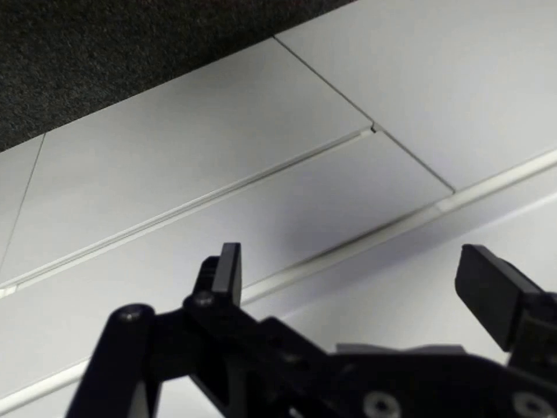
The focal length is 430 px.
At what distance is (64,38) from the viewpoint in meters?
1.196

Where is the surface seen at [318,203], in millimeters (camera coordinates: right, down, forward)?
(52, -7, 545)

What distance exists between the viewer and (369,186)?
53.7 centimetres

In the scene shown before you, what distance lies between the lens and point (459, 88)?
637mm

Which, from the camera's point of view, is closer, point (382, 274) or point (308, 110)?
point (382, 274)

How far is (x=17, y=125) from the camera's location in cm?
131.1

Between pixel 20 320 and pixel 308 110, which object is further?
pixel 308 110

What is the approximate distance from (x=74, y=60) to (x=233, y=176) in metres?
0.864

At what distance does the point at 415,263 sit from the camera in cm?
42.7

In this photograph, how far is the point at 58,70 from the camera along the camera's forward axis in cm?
124.3

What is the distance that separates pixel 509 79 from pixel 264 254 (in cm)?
43.2

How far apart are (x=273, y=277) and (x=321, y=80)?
48.4cm

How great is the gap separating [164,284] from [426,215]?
1.053 feet

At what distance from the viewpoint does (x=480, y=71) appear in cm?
65.5

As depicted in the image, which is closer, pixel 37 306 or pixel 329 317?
pixel 329 317

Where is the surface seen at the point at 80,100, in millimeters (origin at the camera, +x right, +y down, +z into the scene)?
(-611, -334, 1311)

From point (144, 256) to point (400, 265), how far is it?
0.342m

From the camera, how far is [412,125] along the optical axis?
1.981ft

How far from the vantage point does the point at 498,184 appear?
47.0 centimetres

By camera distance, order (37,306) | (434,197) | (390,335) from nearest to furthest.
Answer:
(390,335), (434,197), (37,306)

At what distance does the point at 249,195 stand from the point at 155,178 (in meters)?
0.225

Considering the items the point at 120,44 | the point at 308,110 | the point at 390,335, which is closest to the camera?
the point at 390,335

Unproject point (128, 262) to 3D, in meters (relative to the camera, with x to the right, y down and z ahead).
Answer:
(-0.206, 0.073, 0.582)
